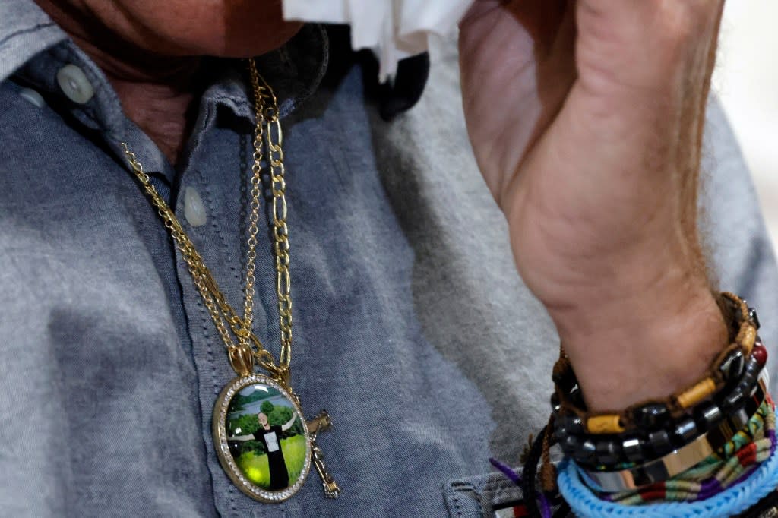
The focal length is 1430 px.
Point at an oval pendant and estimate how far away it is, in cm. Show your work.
Pixel: (262, 438)
Opposite edges: (241, 377), (283, 500)
Apparent span = √((283 - 241)² + (500 - 377)²) = 130 px
Actual span ≈ 4.4 cm
Depth = focal length · actual span / apparent span = 1430 · 4.4 / 130 = 48.4 cm
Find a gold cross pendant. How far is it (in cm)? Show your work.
Pixel: (319, 454)
Opposite edges: (318, 413), (329, 497)
Apparent span = √((329 - 318)² + (497 - 413)²) = 85 px
Actual span ≈ 3.0 cm
Depth = focal length · actual span / apparent span = 1430 · 3.0 / 85 = 50.5 cm
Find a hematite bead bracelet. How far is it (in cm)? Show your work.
Pixel: (668, 415)
Opposite edges: (565, 453), (765, 361)
Apparent span = √((765 - 565)² + (453 - 361)²) = 220 px
Actual span ≈ 7.3 cm
Depth = focal length · actual span / apparent span = 1430 · 7.3 / 220 = 47.5 cm
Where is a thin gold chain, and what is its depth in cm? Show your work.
Pixel: (280, 246)
Opposite edges: (245, 374), (250, 59)
Apparent span = √((250 - 245)² + (374 - 59)²) = 315 px
Actual span ≈ 11.2 cm
Depth = focal length · actual span / apparent span = 1430 · 11.2 / 315 = 50.8 cm
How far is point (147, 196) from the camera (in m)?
0.497
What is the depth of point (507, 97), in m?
0.523
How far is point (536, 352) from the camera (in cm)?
57.3
